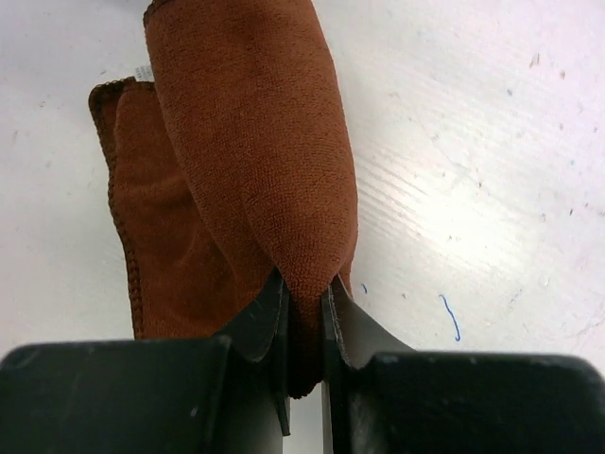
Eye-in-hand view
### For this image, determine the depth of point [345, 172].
Around 146 mm.

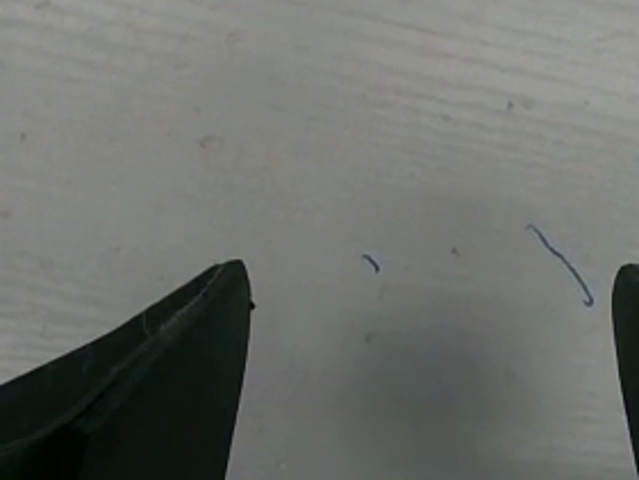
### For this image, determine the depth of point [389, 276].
Around 210 mm.

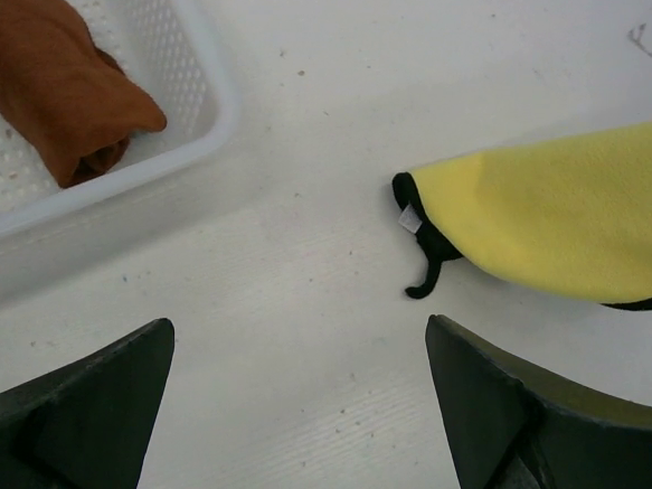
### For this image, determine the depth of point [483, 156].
Around 386 mm.

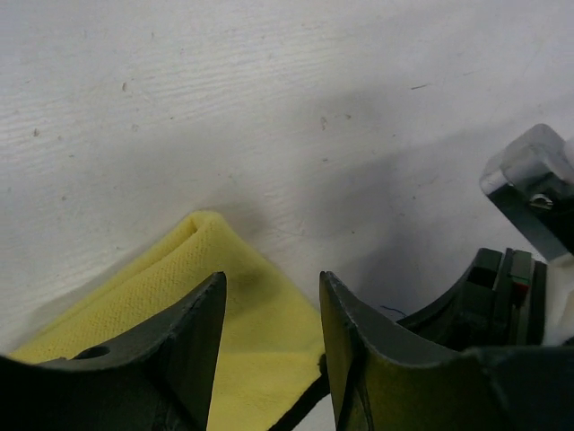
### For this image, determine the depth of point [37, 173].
Around 161 mm.

